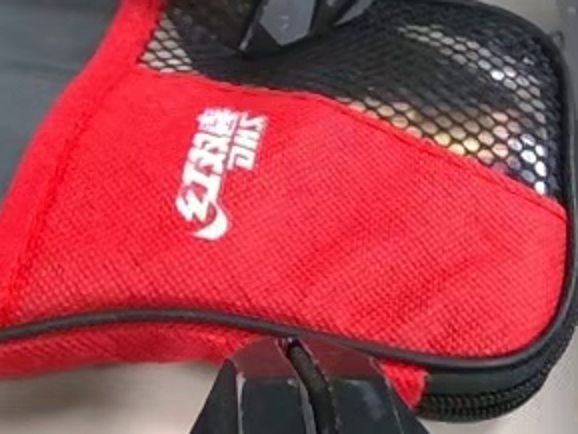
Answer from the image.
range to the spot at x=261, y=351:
0.087m.
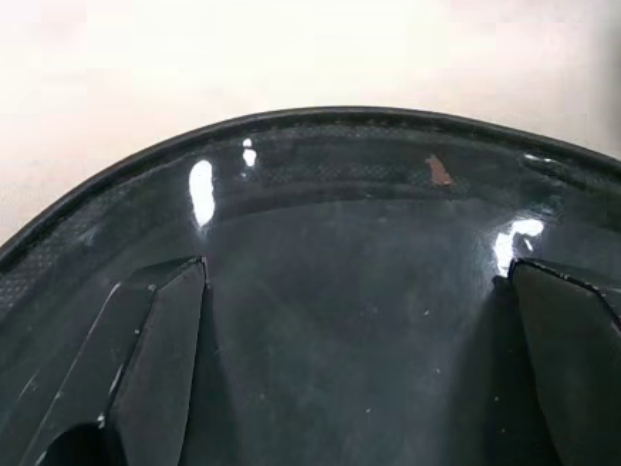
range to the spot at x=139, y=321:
0.071m.
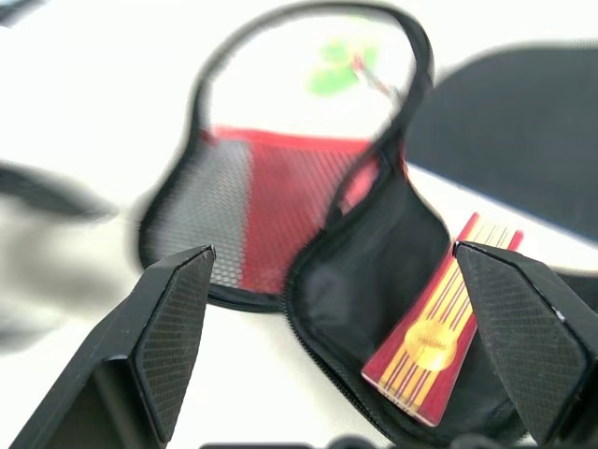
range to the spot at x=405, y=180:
0.203m.
